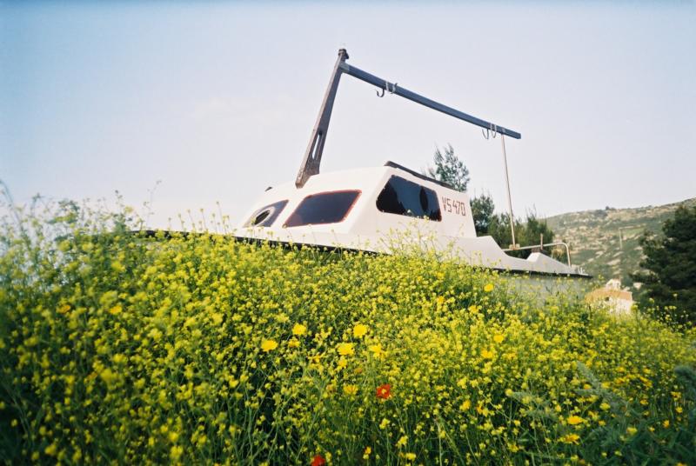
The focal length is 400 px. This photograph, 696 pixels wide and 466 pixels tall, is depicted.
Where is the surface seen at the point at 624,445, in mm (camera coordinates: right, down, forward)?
(1209, 931, 1737)

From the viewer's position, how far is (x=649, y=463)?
6.04ft

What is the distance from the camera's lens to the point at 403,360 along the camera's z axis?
300 centimetres

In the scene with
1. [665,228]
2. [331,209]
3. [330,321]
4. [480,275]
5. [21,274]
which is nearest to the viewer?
[21,274]

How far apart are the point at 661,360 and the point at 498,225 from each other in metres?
16.7

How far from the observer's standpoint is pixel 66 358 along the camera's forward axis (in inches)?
82.7

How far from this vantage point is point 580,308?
4875 millimetres

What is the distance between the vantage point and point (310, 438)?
7.31ft

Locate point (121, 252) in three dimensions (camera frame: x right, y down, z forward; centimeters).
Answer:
(-169, 15, 296)

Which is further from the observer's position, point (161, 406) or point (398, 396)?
point (398, 396)

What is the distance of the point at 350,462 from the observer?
2.07 meters

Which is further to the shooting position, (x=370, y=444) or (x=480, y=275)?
(x=480, y=275)

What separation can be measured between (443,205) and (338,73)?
3.57 metres

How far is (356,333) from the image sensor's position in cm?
272

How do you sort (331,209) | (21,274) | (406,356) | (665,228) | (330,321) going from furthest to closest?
(665,228)
(331,209)
(330,321)
(406,356)
(21,274)

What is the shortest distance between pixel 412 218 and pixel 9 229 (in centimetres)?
573

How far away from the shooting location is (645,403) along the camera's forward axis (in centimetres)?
275

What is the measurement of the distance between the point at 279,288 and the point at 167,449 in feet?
6.11

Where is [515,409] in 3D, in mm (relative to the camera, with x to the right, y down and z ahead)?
(1119, 1177, 2650)

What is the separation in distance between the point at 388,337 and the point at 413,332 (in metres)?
0.59

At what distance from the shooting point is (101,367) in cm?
174

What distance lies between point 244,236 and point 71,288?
8.23 feet

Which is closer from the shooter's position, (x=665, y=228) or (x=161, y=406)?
(x=161, y=406)
